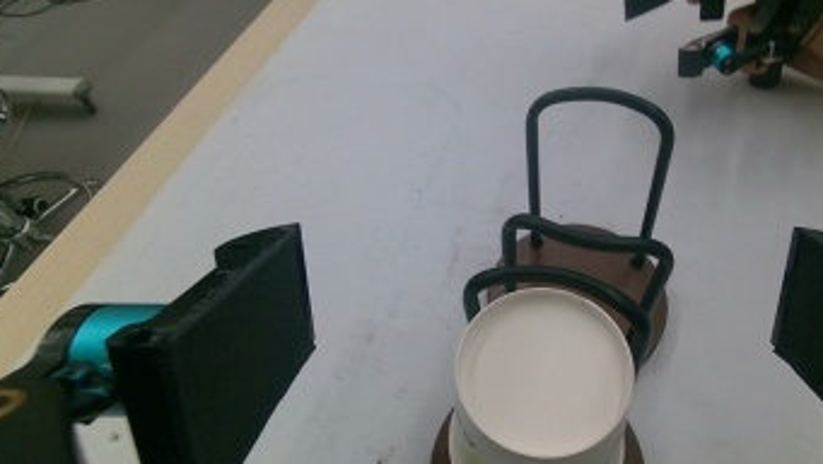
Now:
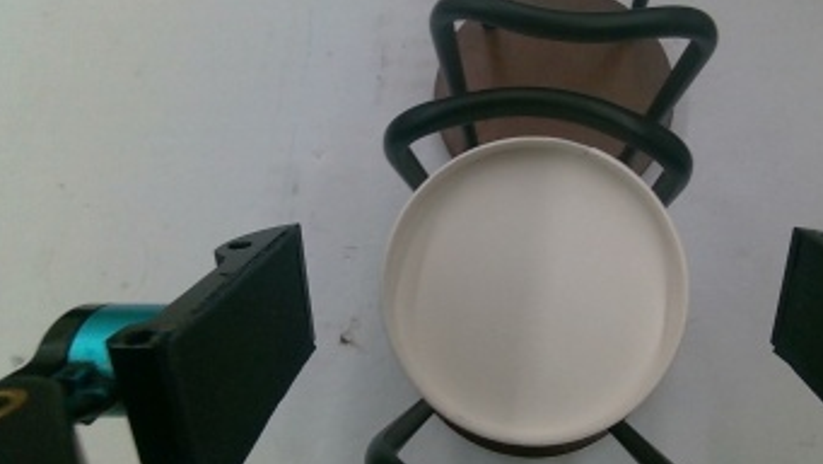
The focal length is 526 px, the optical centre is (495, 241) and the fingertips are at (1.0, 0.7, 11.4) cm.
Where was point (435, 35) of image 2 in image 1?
[503, 235]
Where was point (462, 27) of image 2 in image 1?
[519, 240]
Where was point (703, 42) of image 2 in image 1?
[666, 261]
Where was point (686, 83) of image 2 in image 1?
[660, 288]
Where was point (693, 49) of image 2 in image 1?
[661, 265]
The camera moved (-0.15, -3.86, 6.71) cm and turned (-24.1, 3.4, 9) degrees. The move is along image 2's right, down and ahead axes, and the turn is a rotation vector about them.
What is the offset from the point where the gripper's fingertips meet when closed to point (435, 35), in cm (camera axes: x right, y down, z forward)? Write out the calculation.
In image 1: (503, 235)
Lens distortion: small
Without the rotation = (503, 235) rotated by (24.1, -3.4, -9) degrees = (451, 1)
Parallax in y = 1 - 35 = -34 px
Pixels from centre = 1 - 241 = -240 px
Depth = (focal length × move down - pixels from centre × move ahead) / parallax = (526 × (-3.86) - (-240) × 6.71) / (-34) = (-2030.36 - (-1610.4)) / (-34) = -419.96 / (-34) = 12.4 cm
Right of the camera = (x - centre x) × depth / focal length = (435 - 495) × 12.4 / 526 = -1.4 cm
Down from the camera = (y - centre y) × depth / focal length = (35 - 241) × 12.4 / 526 = -4.9 cm
From the fingertips = (right, down, depth) - fingertips = (-1.4, -4.9, 12.4) - (1.0, 0.7, 11.4) = (-2.4, -5.6, 1.0) cm
Between the fingers? no
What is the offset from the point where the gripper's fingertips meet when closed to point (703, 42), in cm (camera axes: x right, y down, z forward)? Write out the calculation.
In image 1: (666, 261)
Lens distortion: small
Without the rotation = (666, 261) rotated by (24.1, -3.4, -9) degrees = (628, 4)
Parallax in x = 628 - 703 = -75 px
Pixels from centre = 628 - 495 = 133 px
Depth = (focal length × move right - pixels from centre × move ahead) / parallax = (526 × (-0.15) - 133 × 6.71) / (-75) = (-78.9 - 892.43) / (-75) = -971.33 / (-75) = 13.0 cm
Right of the camera = (x - centre x) × depth / focal length = (703 - 495) × 13.0 / 526 = 5.1 cm
Down from the camera = (y - centre y) × depth / focal length = (42 - 241) × 13.0 / 526 = -4.9 cm
From the fingertips = (right, down, depth) - fingertips = (5.1, -4.9, 13.0) - (1.0, 0.7, 11.4) = (4.1, -5.6, 1.6) cm
Between the fingers? no
